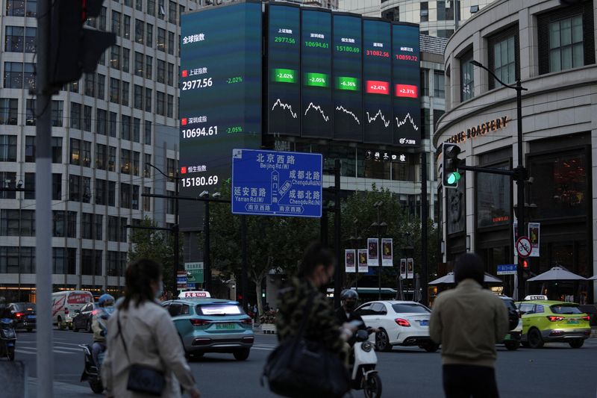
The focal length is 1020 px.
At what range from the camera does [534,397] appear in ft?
49.2

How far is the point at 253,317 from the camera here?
239 feet

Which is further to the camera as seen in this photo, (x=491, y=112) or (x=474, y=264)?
(x=491, y=112)

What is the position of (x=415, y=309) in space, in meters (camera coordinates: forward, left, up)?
(28.16, -3.24, -3.06)

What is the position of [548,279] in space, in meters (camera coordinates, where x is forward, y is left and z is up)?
(38.72, -9.55, -3.07)

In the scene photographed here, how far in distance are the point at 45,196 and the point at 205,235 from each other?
48.8 metres

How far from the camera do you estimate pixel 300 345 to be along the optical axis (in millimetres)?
6523

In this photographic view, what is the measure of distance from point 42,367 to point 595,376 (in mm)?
13660

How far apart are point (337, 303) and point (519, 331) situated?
35.5 feet

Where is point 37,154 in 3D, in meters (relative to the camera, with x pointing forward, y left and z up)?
(7.34, 1.89, 0.32)

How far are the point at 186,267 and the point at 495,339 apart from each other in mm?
60070

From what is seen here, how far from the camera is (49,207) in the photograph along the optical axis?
7102 mm

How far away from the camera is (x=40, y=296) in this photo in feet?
23.5

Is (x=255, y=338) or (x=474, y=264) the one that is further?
(x=255, y=338)

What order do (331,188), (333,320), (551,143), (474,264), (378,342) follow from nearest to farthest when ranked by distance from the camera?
(333,320)
(474,264)
(378,342)
(331,188)
(551,143)

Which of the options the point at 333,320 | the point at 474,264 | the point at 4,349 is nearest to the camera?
the point at 333,320

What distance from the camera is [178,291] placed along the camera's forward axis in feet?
205

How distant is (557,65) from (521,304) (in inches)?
713

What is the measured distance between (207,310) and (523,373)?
26.1 feet

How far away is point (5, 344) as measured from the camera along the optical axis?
2305 cm

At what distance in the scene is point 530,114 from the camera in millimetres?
46031

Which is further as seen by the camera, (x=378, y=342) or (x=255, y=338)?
(x=255, y=338)

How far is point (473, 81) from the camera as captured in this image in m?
52.1
